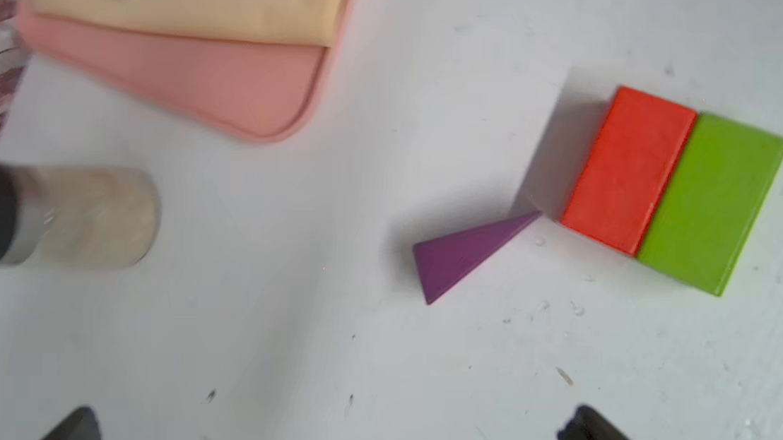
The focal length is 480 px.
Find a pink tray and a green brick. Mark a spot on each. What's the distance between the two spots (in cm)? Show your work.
Pink tray: pixel (249, 88), depth ≈ 29.6 cm
Green brick: pixel (730, 156), depth ≈ 18.3 cm
Difference in the image plane ≈ 20.8 cm
Depth difference = 29.6 − 18.3 = 11.3 cm
Distance = √(difference in the image plane² + depth difference²) = √(20.8² + 11.3²) = 23.7 cm
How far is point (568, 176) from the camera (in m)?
0.229
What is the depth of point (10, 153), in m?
0.372
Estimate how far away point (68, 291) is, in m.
0.332
